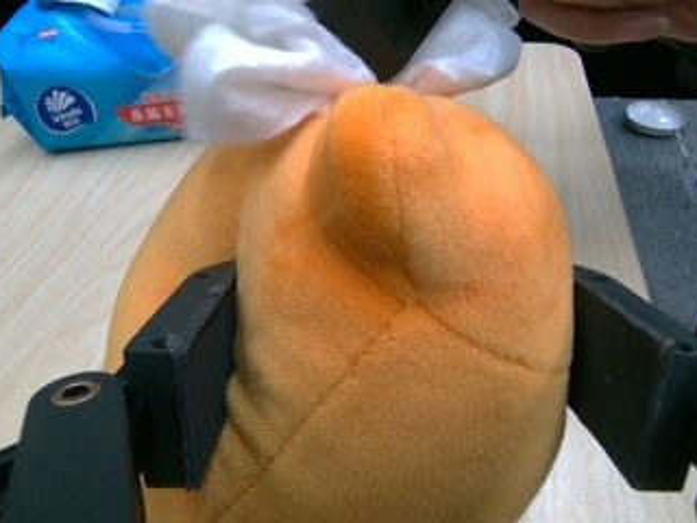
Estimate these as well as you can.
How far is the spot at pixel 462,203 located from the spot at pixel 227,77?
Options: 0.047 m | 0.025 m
0.047 m
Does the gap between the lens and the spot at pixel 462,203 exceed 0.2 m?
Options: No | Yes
No
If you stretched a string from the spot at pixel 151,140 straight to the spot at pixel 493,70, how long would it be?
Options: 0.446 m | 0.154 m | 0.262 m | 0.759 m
0.262 m
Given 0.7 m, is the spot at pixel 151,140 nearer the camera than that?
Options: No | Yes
Yes
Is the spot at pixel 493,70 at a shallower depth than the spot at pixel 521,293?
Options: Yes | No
No
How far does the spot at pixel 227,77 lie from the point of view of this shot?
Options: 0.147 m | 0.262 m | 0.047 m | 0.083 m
0.083 m
